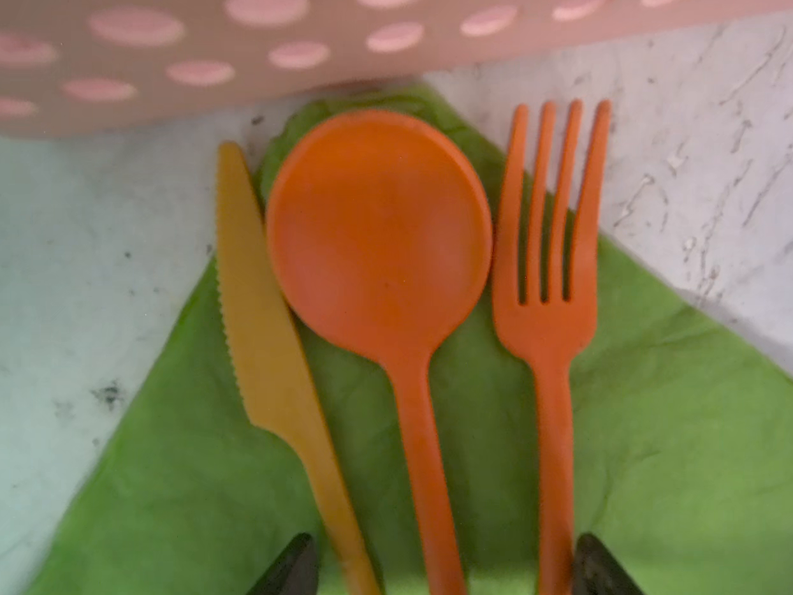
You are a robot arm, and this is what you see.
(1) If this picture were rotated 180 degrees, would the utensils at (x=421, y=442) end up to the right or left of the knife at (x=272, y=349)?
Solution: Left.
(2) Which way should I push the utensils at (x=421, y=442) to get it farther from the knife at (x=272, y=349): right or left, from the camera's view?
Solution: Right.
